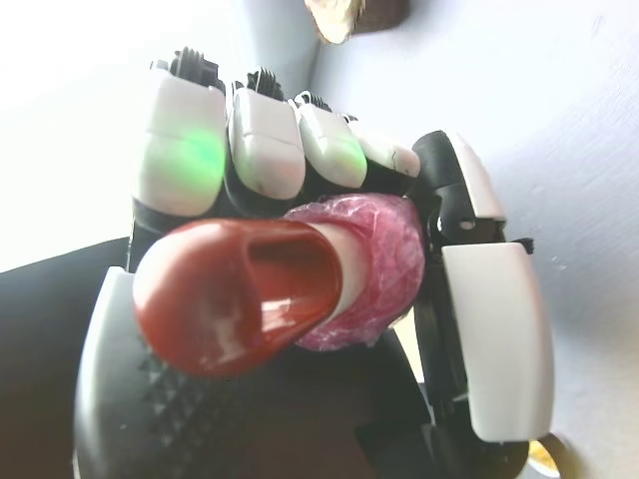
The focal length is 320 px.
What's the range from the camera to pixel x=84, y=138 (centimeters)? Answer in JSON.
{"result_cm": 34.0}
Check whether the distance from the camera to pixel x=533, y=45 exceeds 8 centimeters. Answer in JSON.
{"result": true}
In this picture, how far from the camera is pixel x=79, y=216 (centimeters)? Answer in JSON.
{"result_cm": 39.1}
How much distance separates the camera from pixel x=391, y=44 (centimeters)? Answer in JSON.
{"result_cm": 27.4}
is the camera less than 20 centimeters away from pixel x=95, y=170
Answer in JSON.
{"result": false}
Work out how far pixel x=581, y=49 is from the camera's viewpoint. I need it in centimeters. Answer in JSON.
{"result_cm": 16.6}
